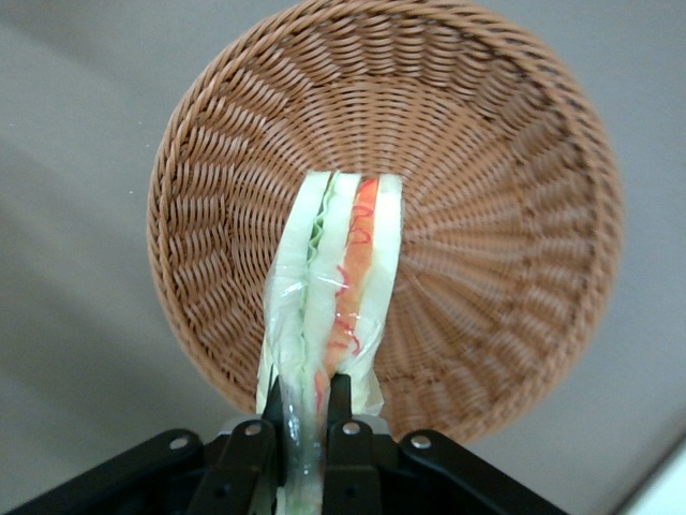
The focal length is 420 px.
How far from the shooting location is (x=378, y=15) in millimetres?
238

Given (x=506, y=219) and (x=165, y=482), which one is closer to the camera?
(x=165, y=482)

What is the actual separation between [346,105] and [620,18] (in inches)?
7.34

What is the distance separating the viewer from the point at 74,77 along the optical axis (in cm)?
30.8

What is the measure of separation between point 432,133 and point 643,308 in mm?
203

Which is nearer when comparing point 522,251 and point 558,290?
point 558,290

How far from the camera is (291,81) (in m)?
0.273

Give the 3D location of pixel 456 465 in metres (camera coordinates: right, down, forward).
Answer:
(0.027, 0.049, 0.100)

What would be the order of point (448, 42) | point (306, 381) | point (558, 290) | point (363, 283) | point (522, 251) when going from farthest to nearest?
point (522, 251) > point (558, 290) > point (448, 42) > point (363, 283) > point (306, 381)

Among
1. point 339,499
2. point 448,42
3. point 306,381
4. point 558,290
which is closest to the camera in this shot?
point 339,499

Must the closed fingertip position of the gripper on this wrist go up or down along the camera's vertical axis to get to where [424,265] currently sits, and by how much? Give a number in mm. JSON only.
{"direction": "up", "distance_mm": 51}

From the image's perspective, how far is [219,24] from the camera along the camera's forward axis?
293mm

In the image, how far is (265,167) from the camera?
29.8 centimetres

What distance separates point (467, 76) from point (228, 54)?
0.147 meters

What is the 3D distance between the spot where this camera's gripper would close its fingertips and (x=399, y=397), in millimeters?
160

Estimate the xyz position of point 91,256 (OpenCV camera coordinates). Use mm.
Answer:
(-206, -5, 335)

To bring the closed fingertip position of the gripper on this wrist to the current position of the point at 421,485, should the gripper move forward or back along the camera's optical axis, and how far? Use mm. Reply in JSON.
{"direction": "back", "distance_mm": 61}

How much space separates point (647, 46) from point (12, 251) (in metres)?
0.495

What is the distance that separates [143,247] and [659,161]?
0.385 m

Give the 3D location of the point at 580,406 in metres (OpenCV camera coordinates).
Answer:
(0.183, 0.112, 0.323)

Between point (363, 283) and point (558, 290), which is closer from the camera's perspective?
point (363, 283)

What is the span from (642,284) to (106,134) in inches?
16.34

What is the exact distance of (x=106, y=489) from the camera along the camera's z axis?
92 mm

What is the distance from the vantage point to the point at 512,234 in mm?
289

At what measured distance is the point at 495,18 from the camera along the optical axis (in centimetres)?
22.7

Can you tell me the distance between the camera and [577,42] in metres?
0.275

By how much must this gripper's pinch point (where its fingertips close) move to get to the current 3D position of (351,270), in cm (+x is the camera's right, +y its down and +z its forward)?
(1.4, -4.9, 1.1)
